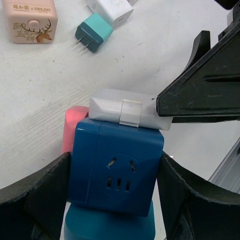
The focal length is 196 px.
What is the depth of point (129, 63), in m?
0.334
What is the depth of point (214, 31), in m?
0.464
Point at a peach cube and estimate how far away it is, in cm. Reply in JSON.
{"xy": [29, 19], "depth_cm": 22.3}
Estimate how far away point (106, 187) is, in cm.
12.9
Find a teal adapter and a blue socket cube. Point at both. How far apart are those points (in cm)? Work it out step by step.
Teal adapter: pixel (93, 32), depth ≈ 28.6 cm
Blue socket cube: pixel (112, 155), depth ≈ 12.6 cm
Offset across the image ≈ 15.8 cm
Depth offset = 28.6 - 12.6 = 16.0 cm
Straight-line distance = √(offset across the image² + depth offset²) = √(15.8² + 16.0²) = 22.5 cm
